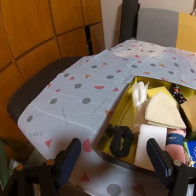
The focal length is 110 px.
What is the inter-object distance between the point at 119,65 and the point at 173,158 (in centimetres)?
47.8

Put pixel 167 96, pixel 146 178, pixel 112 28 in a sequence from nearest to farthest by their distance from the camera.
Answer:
pixel 146 178 < pixel 167 96 < pixel 112 28

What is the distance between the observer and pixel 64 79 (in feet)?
1.721

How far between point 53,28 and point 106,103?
77.9cm

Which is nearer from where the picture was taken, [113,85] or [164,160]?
[164,160]

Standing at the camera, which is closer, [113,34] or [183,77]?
[183,77]

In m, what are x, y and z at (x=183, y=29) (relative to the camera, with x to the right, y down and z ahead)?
(0.697, -0.626, 0.645)

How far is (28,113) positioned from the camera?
1.315ft

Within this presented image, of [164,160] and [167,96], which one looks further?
[167,96]

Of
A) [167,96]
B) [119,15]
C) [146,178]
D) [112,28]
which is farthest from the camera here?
[112,28]

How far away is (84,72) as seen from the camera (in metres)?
0.541

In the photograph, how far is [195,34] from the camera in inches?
23.22

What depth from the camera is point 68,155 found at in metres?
0.082

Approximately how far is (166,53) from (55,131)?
71.0 centimetres

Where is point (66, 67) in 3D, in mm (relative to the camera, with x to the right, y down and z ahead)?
(-185, -176, 633)

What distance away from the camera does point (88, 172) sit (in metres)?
0.212

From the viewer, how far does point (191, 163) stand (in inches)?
5.58

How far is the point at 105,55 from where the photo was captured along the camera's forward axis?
682 mm

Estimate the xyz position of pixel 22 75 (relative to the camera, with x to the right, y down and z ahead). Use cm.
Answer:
(-50.6, -15.6, 62.4)

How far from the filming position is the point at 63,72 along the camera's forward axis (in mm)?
591

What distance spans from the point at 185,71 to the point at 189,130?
0.403 m

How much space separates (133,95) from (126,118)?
7.1 cm

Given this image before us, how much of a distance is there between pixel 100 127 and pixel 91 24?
1.211 m
